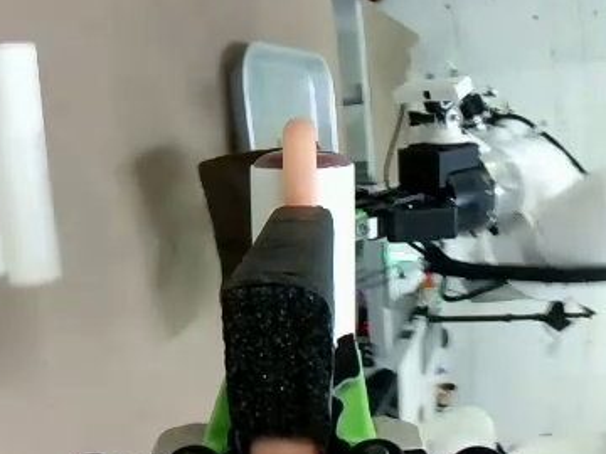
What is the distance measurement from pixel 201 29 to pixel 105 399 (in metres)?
0.359

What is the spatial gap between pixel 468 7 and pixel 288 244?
3.786m

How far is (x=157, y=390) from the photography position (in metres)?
0.489

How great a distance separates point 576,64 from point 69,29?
352.1cm

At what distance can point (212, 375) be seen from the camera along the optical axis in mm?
582

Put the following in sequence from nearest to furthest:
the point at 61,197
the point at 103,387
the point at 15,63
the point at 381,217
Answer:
1. the point at 15,63
2. the point at 61,197
3. the point at 103,387
4. the point at 381,217

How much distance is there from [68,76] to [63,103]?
0.82 inches

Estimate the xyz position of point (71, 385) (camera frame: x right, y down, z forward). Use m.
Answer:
(-0.158, 0.112, 0.391)

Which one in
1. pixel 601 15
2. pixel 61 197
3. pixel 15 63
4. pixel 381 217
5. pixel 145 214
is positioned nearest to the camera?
pixel 15 63

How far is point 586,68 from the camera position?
3.280 m

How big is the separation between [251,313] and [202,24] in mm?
531

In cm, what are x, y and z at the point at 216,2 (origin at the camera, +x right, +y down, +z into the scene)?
(-8.8, -23.5, 60.4)

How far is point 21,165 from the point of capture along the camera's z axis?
246 mm

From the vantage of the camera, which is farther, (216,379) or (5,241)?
(216,379)

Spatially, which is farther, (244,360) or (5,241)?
(5,241)

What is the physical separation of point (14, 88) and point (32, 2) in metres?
0.155

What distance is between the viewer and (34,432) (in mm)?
352

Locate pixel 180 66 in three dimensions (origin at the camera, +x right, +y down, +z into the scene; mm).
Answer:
(-111, -148, 539)

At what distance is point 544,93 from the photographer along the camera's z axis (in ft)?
11.269

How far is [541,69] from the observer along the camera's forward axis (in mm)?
3409

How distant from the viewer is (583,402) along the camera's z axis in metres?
3.534

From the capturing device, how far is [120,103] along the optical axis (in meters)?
0.452

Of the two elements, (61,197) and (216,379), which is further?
(216,379)
